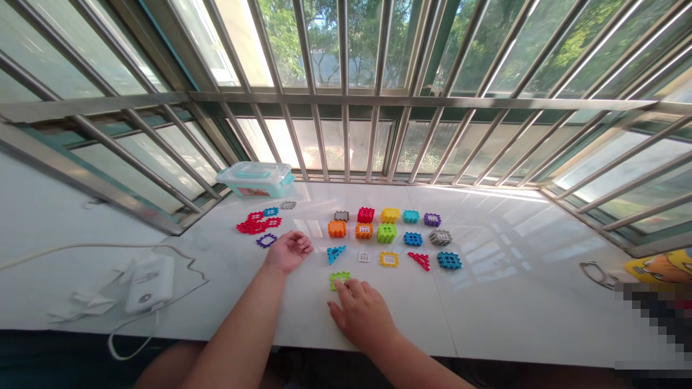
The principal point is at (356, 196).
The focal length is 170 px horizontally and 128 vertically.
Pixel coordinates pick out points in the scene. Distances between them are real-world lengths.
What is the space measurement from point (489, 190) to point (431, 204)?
275mm

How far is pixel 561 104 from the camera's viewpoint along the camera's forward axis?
48.0 centimetres

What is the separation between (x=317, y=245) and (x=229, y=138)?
27.32 inches

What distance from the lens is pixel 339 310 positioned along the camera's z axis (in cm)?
34.9

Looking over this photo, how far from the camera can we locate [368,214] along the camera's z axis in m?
0.560

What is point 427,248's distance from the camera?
51.6 centimetres

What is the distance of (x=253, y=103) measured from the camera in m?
0.533

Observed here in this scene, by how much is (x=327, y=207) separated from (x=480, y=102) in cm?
64.9

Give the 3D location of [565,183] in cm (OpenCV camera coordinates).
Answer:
(92.3, -7.9, 73.9)

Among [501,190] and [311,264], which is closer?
[311,264]

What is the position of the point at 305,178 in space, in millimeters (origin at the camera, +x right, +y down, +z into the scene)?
(-243, -119, 798)

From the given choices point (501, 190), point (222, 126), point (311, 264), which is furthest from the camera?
point (501, 190)

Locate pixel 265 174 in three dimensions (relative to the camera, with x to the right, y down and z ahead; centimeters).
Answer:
(-35.4, -11.8, 64.7)

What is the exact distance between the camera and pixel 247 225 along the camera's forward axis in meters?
0.568

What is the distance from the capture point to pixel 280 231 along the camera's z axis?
0.562m

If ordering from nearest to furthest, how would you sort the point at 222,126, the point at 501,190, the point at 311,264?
the point at 311,264 → the point at 222,126 → the point at 501,190

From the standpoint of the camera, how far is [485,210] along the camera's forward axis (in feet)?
3.133

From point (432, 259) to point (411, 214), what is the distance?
19.2 cm

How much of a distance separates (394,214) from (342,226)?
179 millimetres

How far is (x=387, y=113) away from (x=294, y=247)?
0.663 metres

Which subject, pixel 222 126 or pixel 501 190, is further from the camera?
pixel 501 190

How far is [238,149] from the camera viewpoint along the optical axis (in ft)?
2.471
